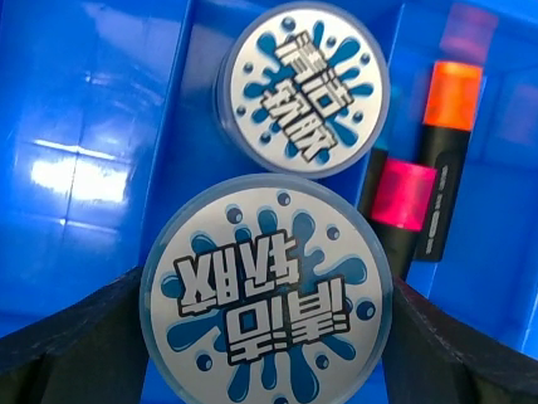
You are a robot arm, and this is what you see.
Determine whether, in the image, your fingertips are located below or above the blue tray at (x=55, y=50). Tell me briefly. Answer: In the image, the fingertips are below the blue tray at (x=55, y=50).
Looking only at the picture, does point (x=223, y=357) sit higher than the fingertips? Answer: No.
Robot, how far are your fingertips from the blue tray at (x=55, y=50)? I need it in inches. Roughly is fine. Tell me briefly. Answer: About 6 in from the blue tray at (x=55, y=50).
